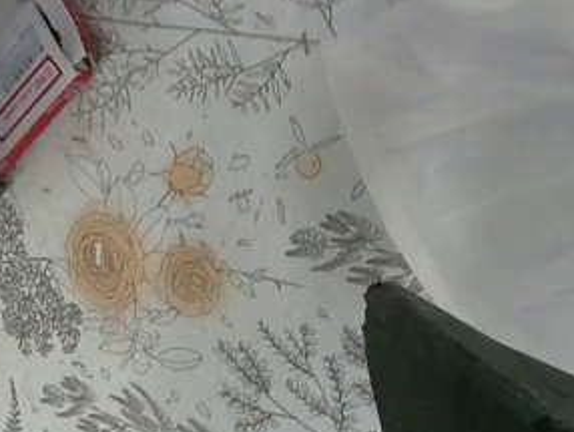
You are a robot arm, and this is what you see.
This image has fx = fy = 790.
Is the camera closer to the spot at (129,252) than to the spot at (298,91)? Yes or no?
no
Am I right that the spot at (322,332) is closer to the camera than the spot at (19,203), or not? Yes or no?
yes
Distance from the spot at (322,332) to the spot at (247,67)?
roughly 9 cm
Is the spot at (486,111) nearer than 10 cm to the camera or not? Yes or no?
no
